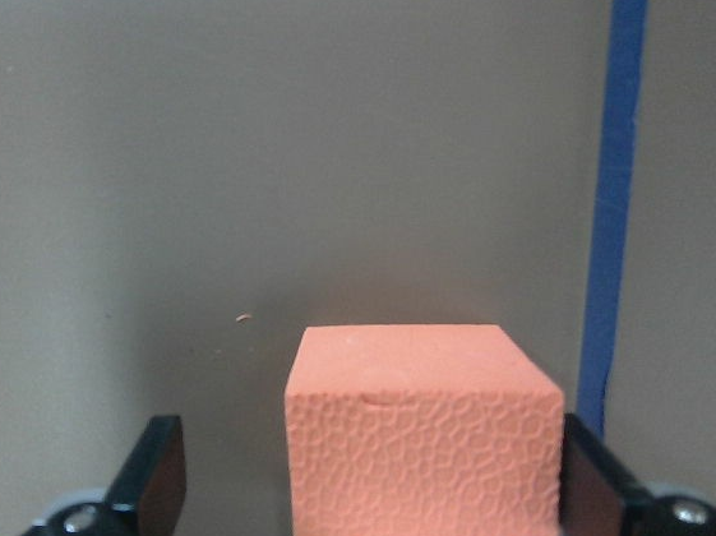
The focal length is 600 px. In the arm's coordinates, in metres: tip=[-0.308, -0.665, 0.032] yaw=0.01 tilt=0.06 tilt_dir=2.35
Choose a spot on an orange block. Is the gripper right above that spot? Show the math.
Orange block: at (425, 428)
Spot straight below the gripper: (361, 431)
Offset right in the image ≈ 0.014 m
Offset up in the image ≈ 0.012 m
Image right, in the arm's axes = (cos(yaw), sin(yaw)) = (cos(0.01), sin(0.01)) = (1.000, 0.010)
Image up, in the arm's axes = (-sin(yaw), cos(yaw)) = (-0.010, 1.000)
Move = offset right × image right + offset up × image up = 0.014 × (1.000, 0.010) + 0.012 × (-0.010, 1.000) = (0.014, 0.012) m
Target = tip + move = (-0.308, -0.665) + (0.014, 0.012) = (-0.294, -0.653) m
Length of the move = √(0.014² + 0.012²) = 0.018 m
Lined up (within 0.02 m)? 0.018 < 0.02, so yes
